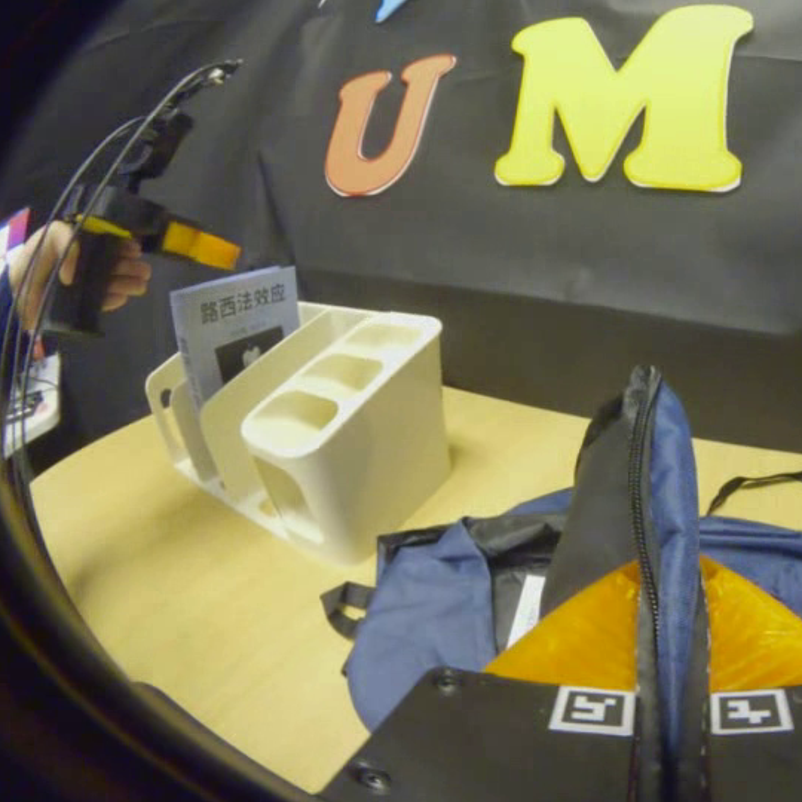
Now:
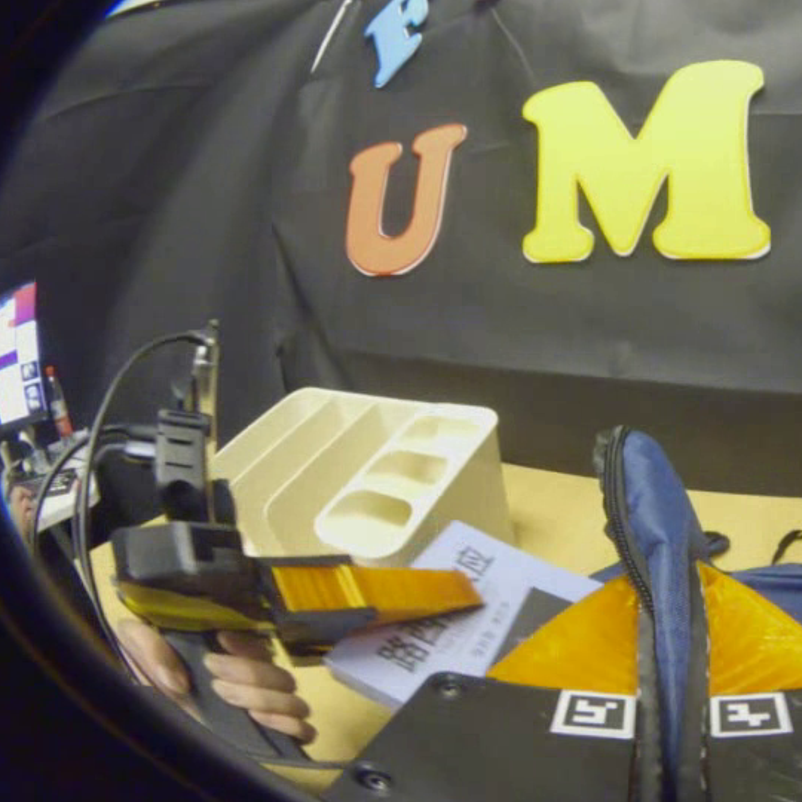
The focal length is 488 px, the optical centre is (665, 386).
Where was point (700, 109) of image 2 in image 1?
[685, 47]
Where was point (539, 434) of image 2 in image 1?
[491, 358]
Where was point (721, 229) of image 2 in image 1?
[692, 160]
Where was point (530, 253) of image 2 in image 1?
[501, 175]
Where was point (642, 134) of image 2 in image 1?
[625, 67]
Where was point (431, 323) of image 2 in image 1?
[396, 245]
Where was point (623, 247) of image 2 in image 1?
[592, 173]
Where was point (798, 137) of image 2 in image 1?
[782, 81]
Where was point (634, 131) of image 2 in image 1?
[618, 64]
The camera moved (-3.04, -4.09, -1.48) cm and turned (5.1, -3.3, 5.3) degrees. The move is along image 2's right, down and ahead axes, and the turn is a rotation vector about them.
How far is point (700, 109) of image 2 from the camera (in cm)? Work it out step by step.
In image 1: (685, 47)
Lens distortion: too large to triangulate
Depth ≈ 53.2 cm
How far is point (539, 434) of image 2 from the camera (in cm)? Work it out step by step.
In image 1: (491, 358)
Lens distortion: too large to triangulate
Depth ≈ 72.6 cm
